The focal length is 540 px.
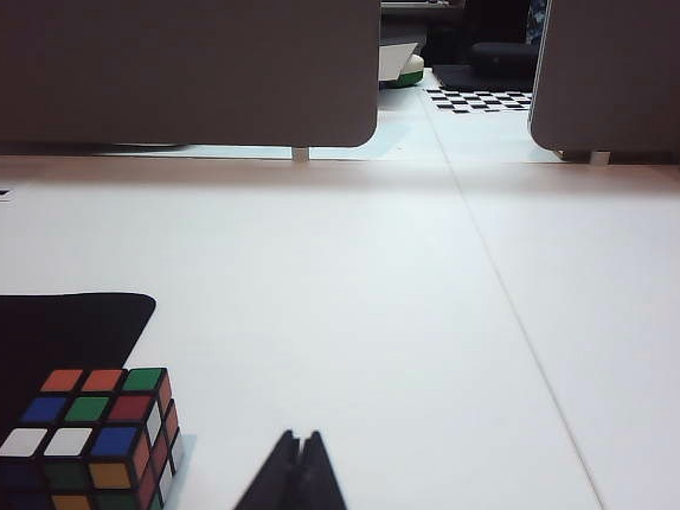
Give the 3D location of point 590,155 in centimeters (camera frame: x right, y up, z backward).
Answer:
(33.8, 13.4, -71.9)

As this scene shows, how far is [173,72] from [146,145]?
0.143 m

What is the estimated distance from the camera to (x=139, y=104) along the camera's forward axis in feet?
2.233

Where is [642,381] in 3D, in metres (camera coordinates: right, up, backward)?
(0.195, -0.081, -0.345)

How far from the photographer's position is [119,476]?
0.229m

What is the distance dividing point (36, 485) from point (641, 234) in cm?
53.3

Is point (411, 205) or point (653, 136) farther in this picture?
point (653, 136)

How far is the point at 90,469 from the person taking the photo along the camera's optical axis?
0.226 meters

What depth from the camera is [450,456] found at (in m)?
0.294

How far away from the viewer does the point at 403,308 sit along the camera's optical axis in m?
0.417

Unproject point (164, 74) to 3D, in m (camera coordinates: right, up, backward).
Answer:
(-0.213, 0.219, -0.659)

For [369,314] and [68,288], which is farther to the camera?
[68,288]

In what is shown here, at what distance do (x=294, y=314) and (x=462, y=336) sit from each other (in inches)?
4.95

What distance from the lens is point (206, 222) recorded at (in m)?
0.552

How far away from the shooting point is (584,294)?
433mm

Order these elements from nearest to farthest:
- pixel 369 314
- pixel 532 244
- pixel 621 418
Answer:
pixel 621 418 → pixel 369 314 → pixel 532 244

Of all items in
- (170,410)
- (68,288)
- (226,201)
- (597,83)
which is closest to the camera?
(170,410)

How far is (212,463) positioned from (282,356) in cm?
9.1

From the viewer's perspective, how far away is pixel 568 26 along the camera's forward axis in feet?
2.041

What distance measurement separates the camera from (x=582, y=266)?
1.555 feet

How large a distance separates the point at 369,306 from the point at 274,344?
0.083 meters

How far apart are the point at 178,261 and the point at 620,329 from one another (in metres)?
0.362

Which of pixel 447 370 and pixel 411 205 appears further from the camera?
pixel 411 205
